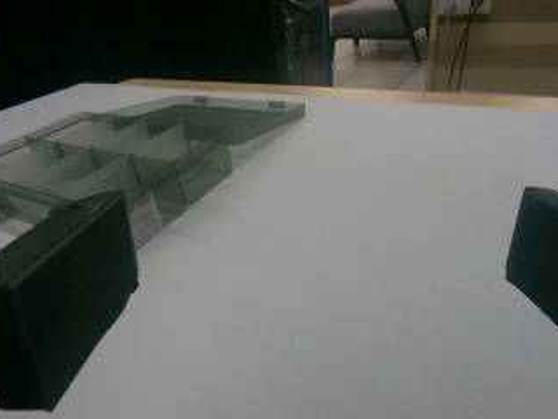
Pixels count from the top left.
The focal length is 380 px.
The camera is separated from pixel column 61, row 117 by 54.5 cm.
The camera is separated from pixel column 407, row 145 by 33.7 cm.
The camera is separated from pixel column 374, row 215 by 25.8 cm.
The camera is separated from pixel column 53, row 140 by 37.8 cm.
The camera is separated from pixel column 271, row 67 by 160.7 cm.
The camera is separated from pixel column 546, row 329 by 16.5 cm.
